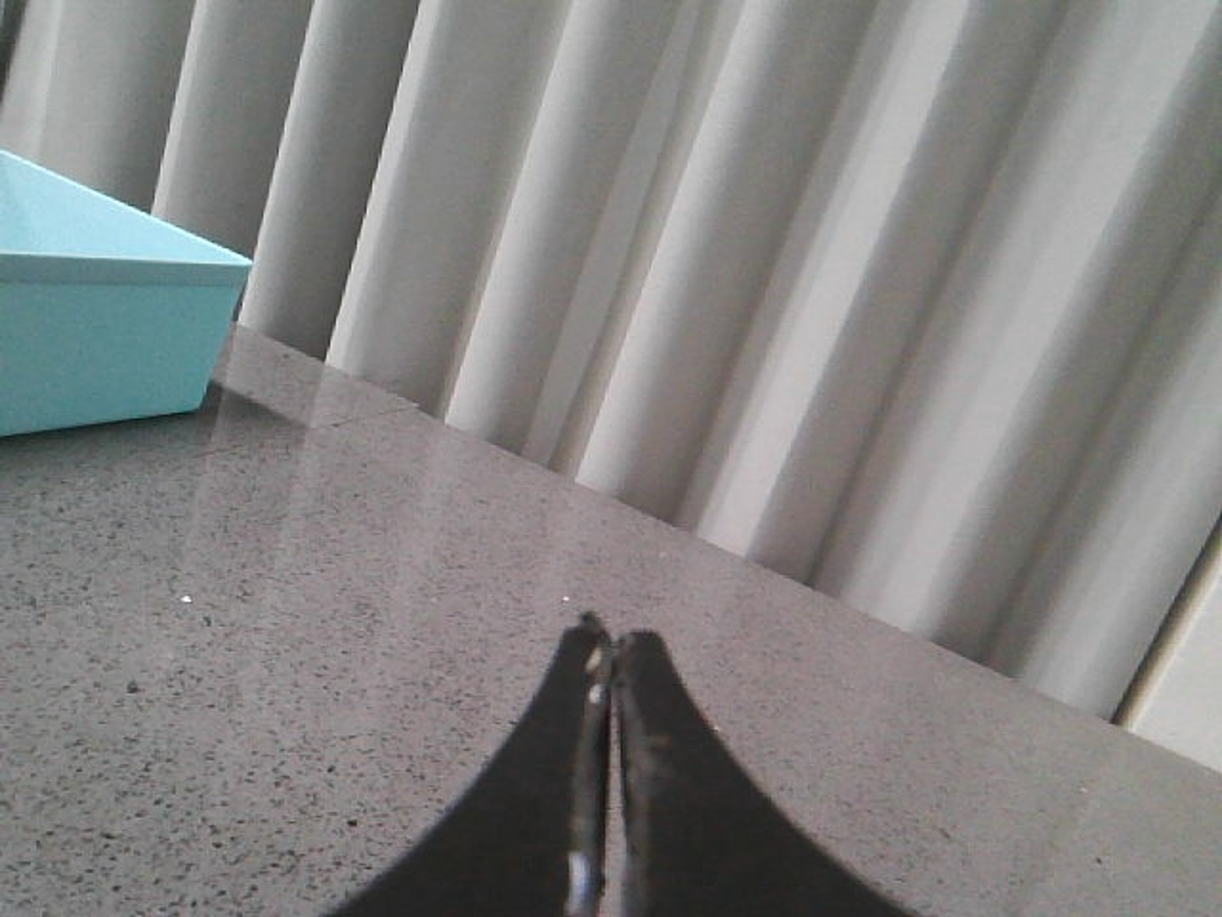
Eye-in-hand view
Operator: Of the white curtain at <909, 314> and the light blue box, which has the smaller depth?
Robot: The light blue box
